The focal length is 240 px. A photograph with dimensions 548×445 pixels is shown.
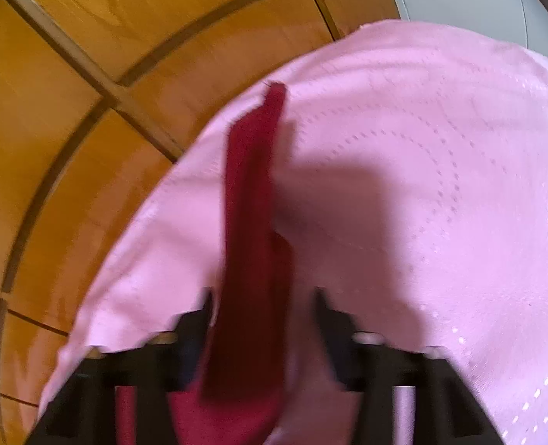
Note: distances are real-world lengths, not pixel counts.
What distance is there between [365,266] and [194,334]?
0.300 ft

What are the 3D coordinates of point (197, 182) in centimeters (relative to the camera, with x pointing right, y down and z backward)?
(-7.4, -4.0, -22.4)

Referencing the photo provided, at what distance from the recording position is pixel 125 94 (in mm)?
217

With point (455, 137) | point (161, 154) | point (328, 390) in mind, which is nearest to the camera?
point (328, 390)

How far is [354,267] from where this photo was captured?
12.4 cm

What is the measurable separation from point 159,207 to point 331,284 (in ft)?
0.654

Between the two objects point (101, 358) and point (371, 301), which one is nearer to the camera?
point (101, 358)

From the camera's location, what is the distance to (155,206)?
0.808 ft

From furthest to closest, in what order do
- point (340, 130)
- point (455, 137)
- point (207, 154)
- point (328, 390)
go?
point (207, 154) > point (340, 130) > point (455, 137) > point (328, 390)

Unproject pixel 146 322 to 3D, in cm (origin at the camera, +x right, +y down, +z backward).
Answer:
(-10.6, 8.2, -16.6)

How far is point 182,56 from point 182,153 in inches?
5.44

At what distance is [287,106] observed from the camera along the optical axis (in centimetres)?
22.6

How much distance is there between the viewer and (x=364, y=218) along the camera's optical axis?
0.134 meters

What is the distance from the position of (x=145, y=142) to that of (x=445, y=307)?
0.338 meters

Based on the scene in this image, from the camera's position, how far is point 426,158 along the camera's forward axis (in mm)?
132

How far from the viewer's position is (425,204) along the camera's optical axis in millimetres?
119

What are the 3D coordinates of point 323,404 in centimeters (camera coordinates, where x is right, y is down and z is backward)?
(2.6, 9.1, -9.2)

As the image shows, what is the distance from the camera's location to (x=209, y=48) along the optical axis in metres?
0.252

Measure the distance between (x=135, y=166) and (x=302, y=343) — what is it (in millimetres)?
287

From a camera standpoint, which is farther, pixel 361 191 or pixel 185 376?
pixel 361 191

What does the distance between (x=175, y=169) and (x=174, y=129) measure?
65mm

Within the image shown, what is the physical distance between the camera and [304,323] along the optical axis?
12.0 centimetres

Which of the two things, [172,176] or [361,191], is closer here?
[361,191]
